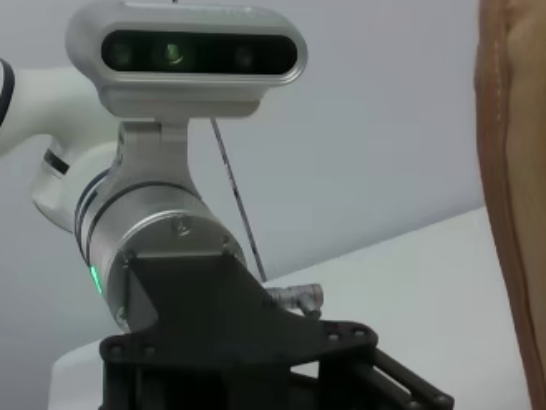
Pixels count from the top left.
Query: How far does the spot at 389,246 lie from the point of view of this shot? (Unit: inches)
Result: I'd say 33.0 inches.
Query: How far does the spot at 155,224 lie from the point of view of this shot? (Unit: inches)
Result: I'd say 16.3 inches.
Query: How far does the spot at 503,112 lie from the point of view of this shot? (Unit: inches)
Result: I'd say 12.3 inches.
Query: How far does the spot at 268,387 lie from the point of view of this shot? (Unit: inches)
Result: I'd say 12.4 inches.
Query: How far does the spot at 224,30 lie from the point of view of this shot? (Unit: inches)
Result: I'd say 15.7 inches.
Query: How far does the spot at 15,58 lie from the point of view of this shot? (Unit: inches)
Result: I'd say 31.4 inches.
